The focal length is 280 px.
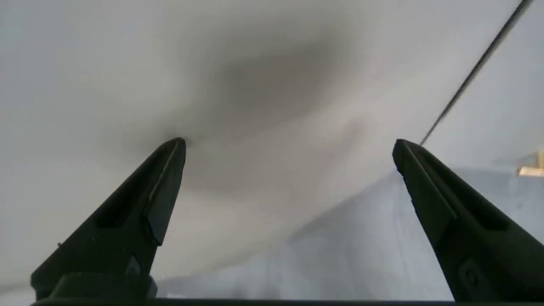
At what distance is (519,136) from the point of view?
1.070 ft

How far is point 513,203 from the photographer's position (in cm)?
54.3

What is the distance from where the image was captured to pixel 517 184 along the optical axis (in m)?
0.551

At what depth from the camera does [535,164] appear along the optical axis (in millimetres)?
398

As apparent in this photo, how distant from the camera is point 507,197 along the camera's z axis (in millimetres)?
549

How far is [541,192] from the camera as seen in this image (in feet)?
1.746

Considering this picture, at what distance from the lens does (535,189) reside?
53.6cm
